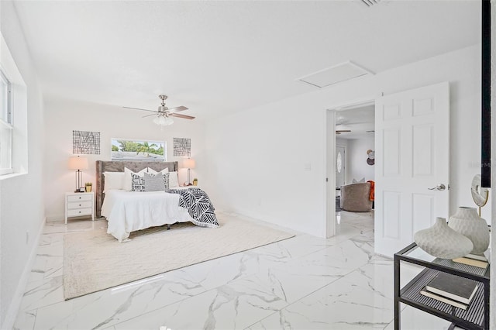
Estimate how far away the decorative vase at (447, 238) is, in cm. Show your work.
Opposite edges: (413, 236), (473, 246)
Actual size ≈ 31.3 cm
Size in the image = √((473 - 413)² + (246 - 236)²) = 61 px
Focal length ≈ 260 px
Depth = focal length × actual size / size in the image = 260 × 31.3 / 61 = 133.4 cm
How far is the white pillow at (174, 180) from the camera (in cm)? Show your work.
Opposite edges: (173, 171), (174, 187)
Actual size ≈ 38.4 cm
Size in the image = √((174 - 173)² + (187 - 171)²) = 16 px
Depth = focal length × actual size / size in the image = 260 × 38.4 / 16 = 624.0 cm
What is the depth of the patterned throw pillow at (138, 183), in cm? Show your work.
Opposite edges: (137, 174), (137, 191)
Actual size ≈ 34.0 cm
Size in the image = 191 - 174 = 17 px
Depth = focal length × actual size / size in the image = 260 × 34.0 / 17 = 520.0 cm
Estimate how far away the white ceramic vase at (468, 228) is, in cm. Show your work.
Opposite edges: (456, 210), (487, 248)
Actual size ≈ 27.3 cm
Size in the image = √((487 - 456)² + (248 - 210)²) = 49 px
Depth = focal length × actual size / size in the image = 260 × 27.3 / 49 = 144.9 cm
